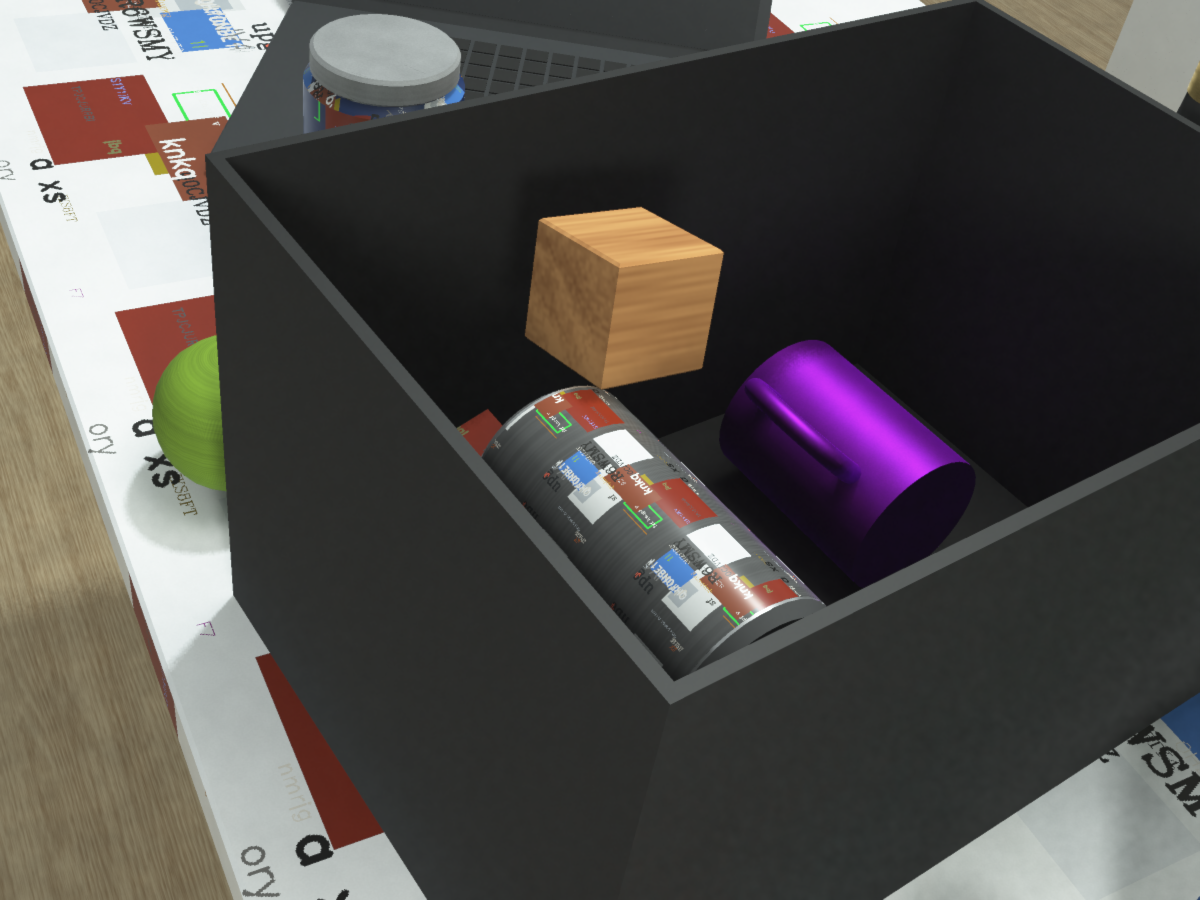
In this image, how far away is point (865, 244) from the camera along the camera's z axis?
72.1cm

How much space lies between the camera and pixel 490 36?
1.014m

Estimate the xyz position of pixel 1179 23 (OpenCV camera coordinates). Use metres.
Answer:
(1.059, -0.780, 2.538)

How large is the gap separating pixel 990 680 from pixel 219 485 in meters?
0.354

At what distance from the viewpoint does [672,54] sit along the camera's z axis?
102.6cm

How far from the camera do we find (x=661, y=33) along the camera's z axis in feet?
3.357

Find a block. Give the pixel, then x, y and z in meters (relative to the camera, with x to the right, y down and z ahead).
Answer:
(622,295), at (0.008, -0.053, 0.472)

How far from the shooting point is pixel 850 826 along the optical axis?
0.456m

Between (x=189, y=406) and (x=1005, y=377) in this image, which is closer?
(x=189, y=406)

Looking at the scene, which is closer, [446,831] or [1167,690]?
[446,831]

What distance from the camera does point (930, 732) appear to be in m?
0.444

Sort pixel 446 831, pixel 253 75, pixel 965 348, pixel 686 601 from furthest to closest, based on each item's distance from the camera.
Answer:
1. pixel 253 75
2. pixel 965 348
3. pixel 446 831
4. pixel 686 601

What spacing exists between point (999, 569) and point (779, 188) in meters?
0.304

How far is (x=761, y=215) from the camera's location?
65.4 centimetres

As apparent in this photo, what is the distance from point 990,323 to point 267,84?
0.503 meters

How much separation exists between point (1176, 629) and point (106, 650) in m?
1.351

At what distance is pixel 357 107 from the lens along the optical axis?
0.714 metres

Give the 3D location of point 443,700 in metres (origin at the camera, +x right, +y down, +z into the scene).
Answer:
(-0.049, 0.079, 0.437)
